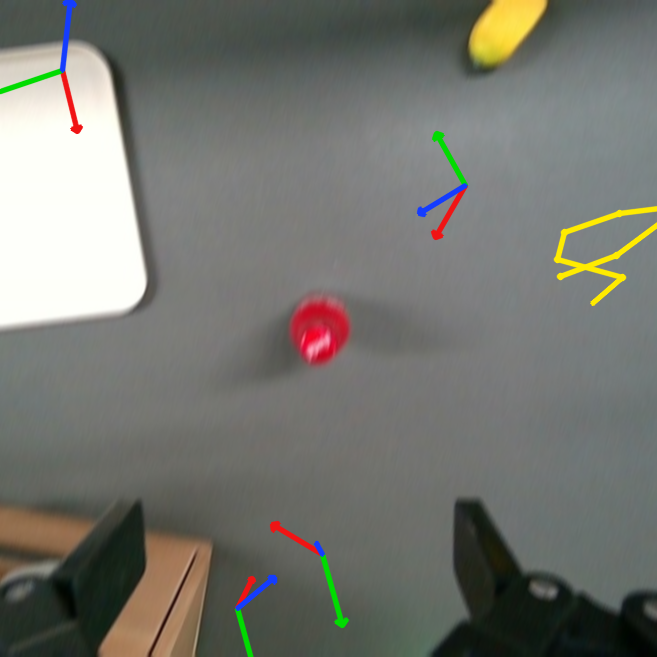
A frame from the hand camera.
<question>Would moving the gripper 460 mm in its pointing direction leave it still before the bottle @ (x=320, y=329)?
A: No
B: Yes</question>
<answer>A</answer>
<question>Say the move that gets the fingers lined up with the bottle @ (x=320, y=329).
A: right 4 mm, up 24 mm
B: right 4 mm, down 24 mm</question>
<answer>A</answer>
